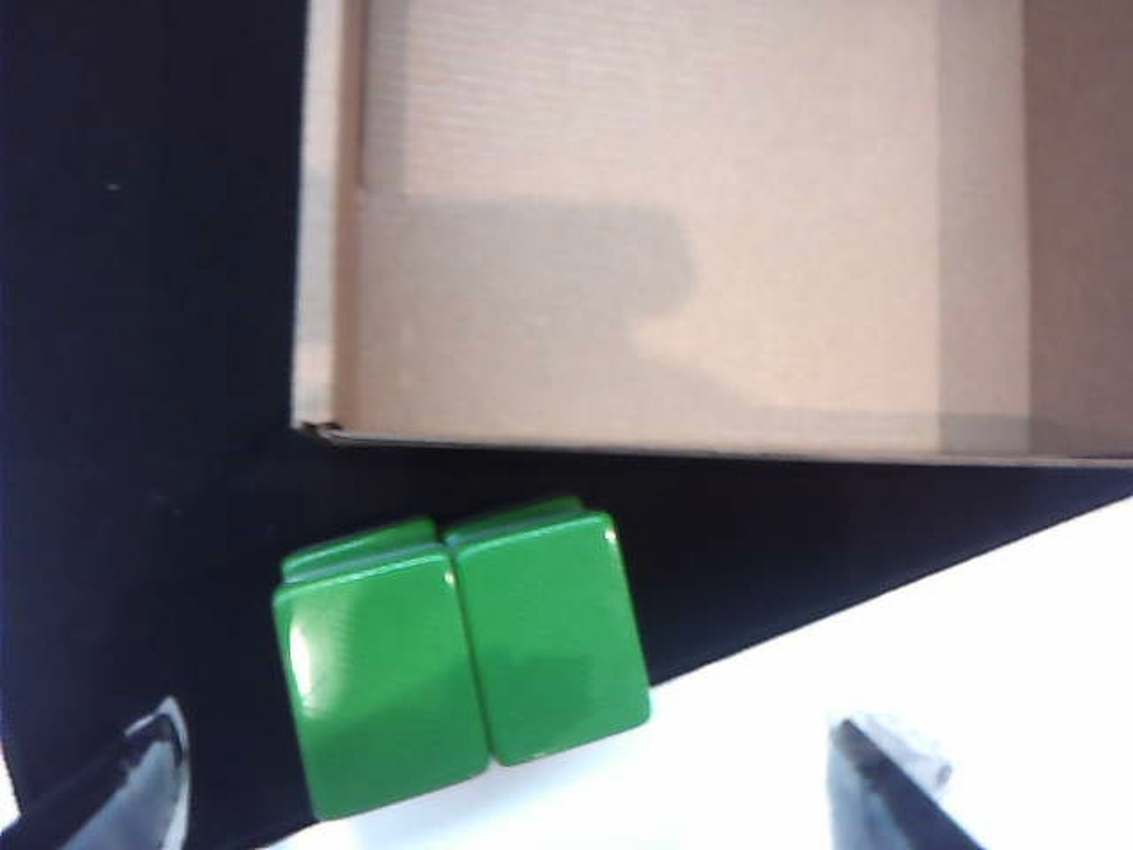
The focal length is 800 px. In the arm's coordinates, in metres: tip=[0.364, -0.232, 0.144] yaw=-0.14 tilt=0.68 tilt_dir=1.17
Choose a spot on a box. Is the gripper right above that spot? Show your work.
Box: pixel (811, 229)
Where the gripper would land: (466, 671)
Offset right in the picture ~ 0.091 m
Offset up in the picture ~ 0.112 m
Picture right, in the arm's axes = (cos(yaw), sin(yaw)) = (cos(-0.14), sin(-0.14)) = (0.990, -0.140)
Picture up, in the arm's axes = (-sin(yaw), cos(yaw)) = (0.140, 0.990)
Move = offset right * picture right + offset up * picture up = 0.091 * (0.990, -0.140) + 0.112 * (0.140, 0.990) = (0.106, 0.098) m
New position = tip + move = (0.364, -0.232) + (0.106, 0.098) = (0.470, -0.134) m
Length of the move = sqrt(0.106**2 + 0.098**2) = 0.144 m
Lined up (within 0.02 m)? 0.144 >= 0.02, so no
